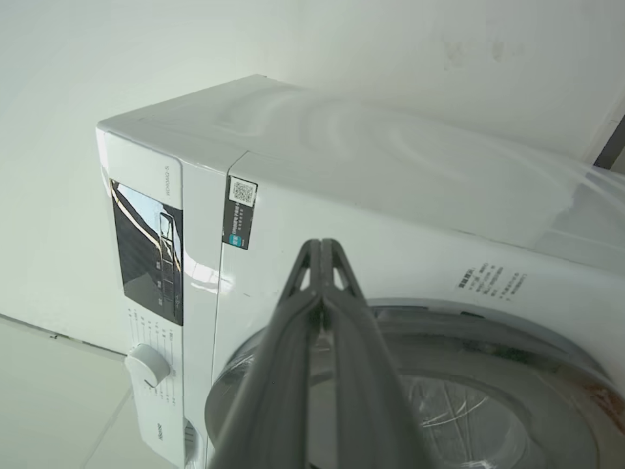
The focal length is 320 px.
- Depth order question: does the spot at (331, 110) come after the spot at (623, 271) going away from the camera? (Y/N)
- Y
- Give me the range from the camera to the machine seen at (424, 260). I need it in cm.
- Looks like 27.1 cm.
